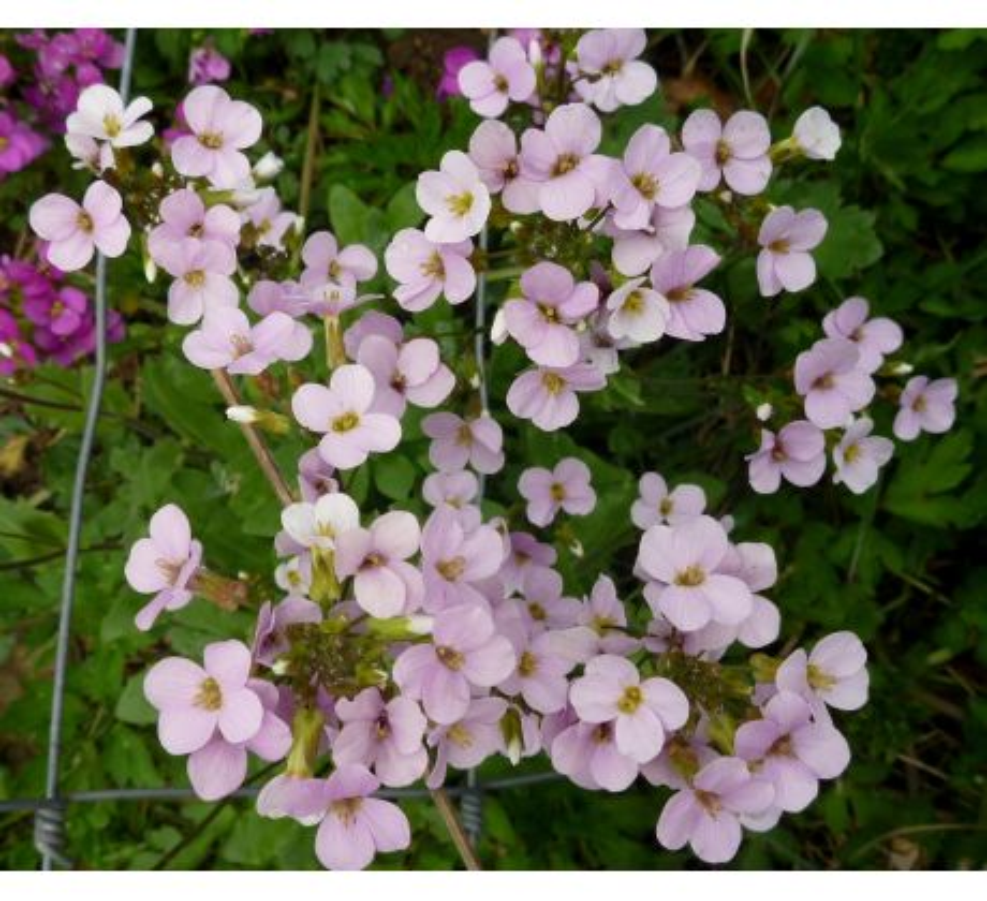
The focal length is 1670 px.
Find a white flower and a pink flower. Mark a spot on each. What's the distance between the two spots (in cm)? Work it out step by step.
White flower: at (110, 119), depth ≈ 27.0 cm
Pink flower: at (245, 342), depth ≈ 25.1 cm
Difference across the image ≈ 4.5 cm
Depth difference = 27.0 − 25.1 = 1.9 cm
Straight-line distance = √(difference across the image² + depth difference²) = √(4.5² + 1.9²) = 4.9 cm
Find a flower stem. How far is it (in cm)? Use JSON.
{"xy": [254, 440], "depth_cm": 26.2}
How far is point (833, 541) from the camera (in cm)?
35.5
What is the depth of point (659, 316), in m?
0.25
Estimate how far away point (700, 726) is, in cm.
23.8
